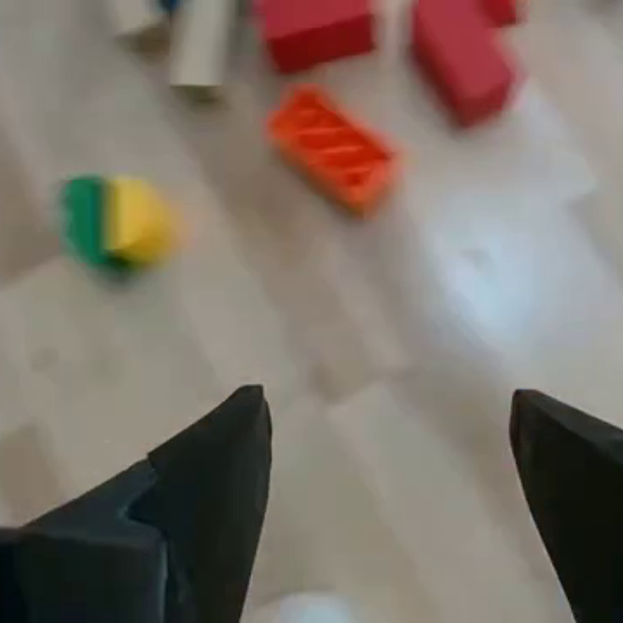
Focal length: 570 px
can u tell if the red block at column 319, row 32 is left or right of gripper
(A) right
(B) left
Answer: B
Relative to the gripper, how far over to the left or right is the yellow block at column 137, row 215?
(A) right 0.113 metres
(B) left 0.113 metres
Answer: B
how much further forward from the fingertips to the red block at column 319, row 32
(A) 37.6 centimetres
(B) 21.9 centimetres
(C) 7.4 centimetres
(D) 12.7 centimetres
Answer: B
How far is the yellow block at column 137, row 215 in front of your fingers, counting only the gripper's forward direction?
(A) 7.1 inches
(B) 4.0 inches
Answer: A
